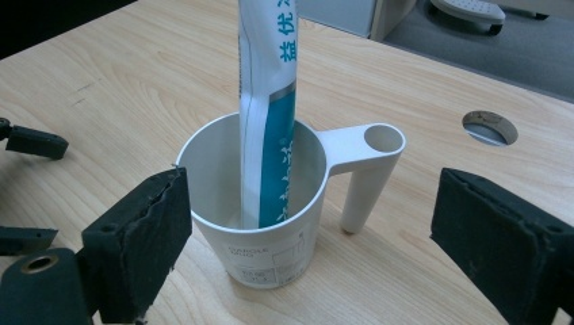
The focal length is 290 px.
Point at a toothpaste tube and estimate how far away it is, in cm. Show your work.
Position in the image: (267, 114)
Edges: (240, 114), (294, 114)
Span in the image = 294 - 240 = 54 px
True span ~ 2.5 cm
Distance = focal length * true span / span in the image = 290 * 2.5 / 54 = 13.4 cm
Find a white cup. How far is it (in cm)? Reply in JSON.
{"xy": [270, 253], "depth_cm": 14.3}
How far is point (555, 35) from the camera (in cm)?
142.9
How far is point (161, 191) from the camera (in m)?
0.076
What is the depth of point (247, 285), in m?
0.192
